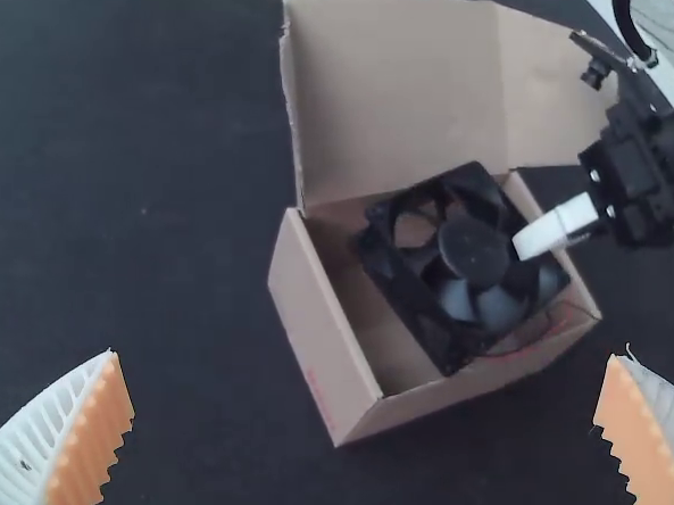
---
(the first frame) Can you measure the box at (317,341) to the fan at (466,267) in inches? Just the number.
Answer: 4.1
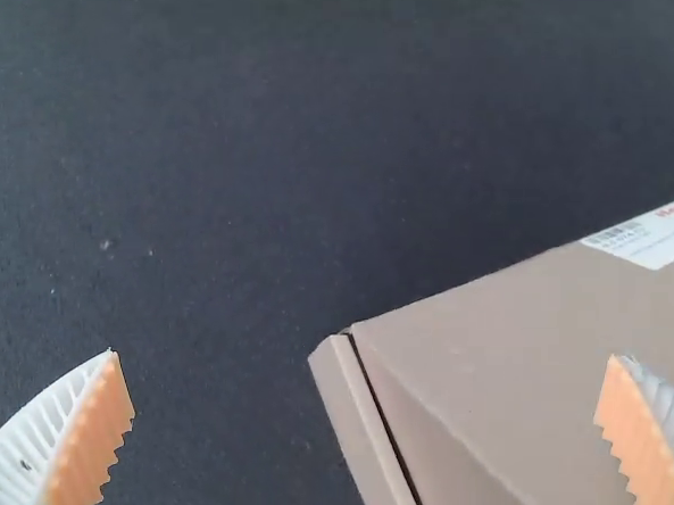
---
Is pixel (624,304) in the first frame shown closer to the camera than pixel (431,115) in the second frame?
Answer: No.
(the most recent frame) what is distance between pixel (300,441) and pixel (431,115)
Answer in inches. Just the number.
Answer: 7.2
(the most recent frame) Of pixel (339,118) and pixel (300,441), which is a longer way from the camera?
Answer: pixel (339,118)
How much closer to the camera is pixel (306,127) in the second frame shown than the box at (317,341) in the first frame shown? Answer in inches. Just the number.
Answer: 2.2
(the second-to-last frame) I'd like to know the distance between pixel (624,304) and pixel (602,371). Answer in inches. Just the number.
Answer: 3.2
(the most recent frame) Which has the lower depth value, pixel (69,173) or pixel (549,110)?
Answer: pixel (69,173)
